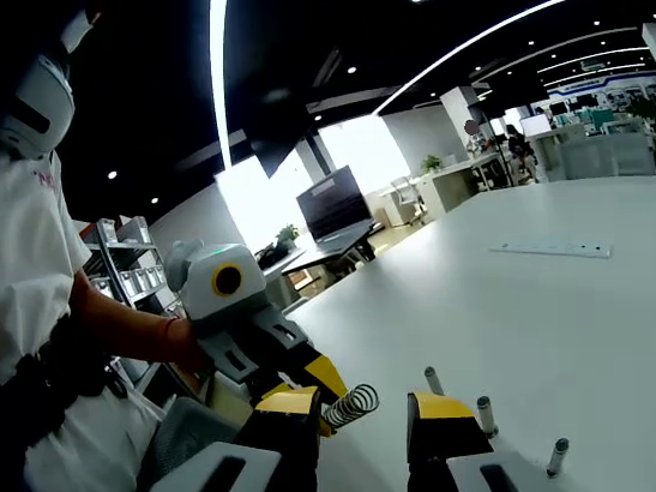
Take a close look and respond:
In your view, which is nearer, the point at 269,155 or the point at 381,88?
the point at 269,155

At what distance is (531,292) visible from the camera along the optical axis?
0.302 m

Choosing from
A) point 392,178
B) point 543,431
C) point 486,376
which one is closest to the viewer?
point 543,431

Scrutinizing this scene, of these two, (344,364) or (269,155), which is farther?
(269,155)

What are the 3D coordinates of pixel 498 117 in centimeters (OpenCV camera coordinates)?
(231.1, -192.1, 267.6)

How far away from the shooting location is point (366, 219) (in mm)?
977

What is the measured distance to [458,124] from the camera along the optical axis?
4727 mm

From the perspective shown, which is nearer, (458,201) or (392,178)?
(458,201)

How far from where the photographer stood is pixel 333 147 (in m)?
4.668

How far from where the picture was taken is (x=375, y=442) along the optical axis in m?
0.219

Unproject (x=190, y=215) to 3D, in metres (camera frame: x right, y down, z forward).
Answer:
(-2.353, -0.563, 3.872)

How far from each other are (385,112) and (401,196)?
7.097ft

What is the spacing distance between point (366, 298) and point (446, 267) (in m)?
0.213

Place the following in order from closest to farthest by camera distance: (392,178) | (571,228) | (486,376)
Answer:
(486,376)
(571,228)
(392,178)

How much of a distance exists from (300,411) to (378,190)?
500.2 cm

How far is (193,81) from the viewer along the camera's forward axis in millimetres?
2082

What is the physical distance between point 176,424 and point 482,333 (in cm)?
43.1

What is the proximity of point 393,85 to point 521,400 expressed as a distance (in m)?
5.136

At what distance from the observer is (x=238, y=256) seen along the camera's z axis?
0.199 m

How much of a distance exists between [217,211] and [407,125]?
4.268 metres

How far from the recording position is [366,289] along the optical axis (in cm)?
67.3

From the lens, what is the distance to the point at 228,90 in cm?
270.2

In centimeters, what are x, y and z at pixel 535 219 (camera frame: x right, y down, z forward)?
(55.2, -9.0, 51.8)
